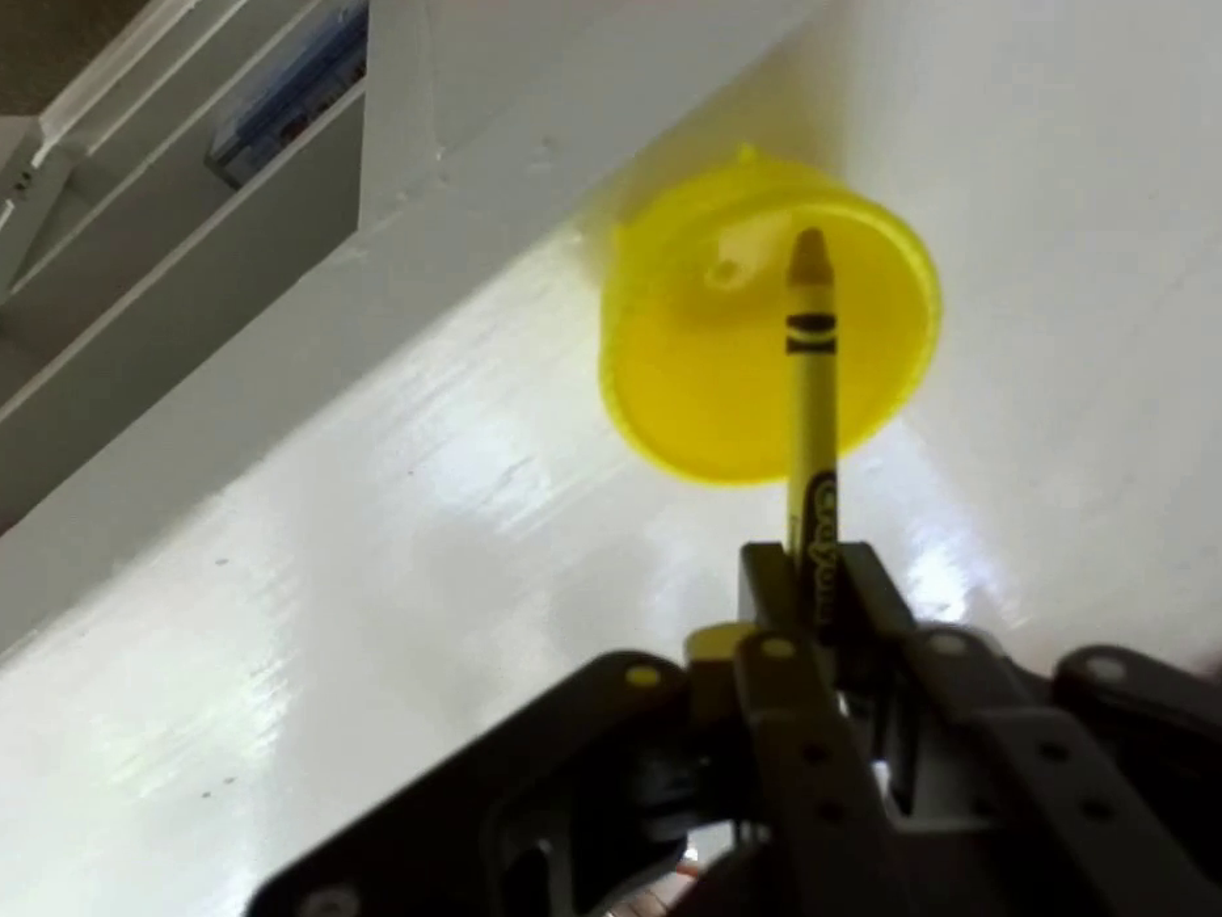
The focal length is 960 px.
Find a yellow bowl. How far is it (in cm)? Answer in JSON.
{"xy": [699, 366], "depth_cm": 17.8}
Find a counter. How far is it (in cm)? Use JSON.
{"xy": [450, 526], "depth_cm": 22.3}
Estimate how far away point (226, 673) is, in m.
0.24
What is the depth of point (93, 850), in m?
0.28
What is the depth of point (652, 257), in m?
0.16
